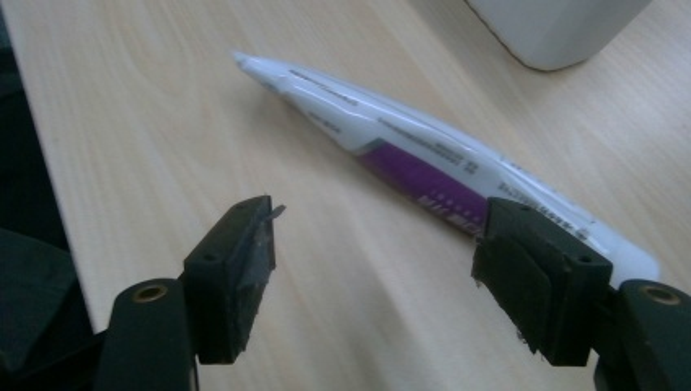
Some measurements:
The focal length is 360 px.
(1) Check which of the spot at (624, 197) and the toothpaste tube located at (424, 153) is farther from the camera. Format: JSON
Solution: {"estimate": "spot at (624, 197)"}
(2) Please compare the spot at (370, 65) and the spot at (163, 334) and say which is nearer to the camera. Format: JSON
Solution: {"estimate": "spot at (163, 334)"}
(3) is the spot at (541, 108) closer than 9 centimeters to the camera
Format: JSON
Solution: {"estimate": false}
(4) For the log: distance between the spot at (541, 108) and the toothpaste tube located at (424, 153)? Report lengths in centimetres. No need to be exact. Format: JSON
Solution: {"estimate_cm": 10}
(5) I want to know how far the spot at (137, 85) is from the camera. Report lengths in centimetres. No need to be exact. Format: JSON
Solution: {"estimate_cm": 18}
(6) i need the depth for the spot at (567, 36)
Report lengths in centimetres. No need to be exact. Format: JSON
Solution: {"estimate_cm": 19}
(7) What's the camera's distance to the spot at (80, 23)? Report lengths in centimetres. No need to be exact. Format: JSON
Solution: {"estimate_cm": 19}
(8) Report the point-to-point distance between the spot at (567, 36) and the spot at (80, 23). Report lengths in centimetres. No need to be exact. Format: JSON
Solution: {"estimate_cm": 26}
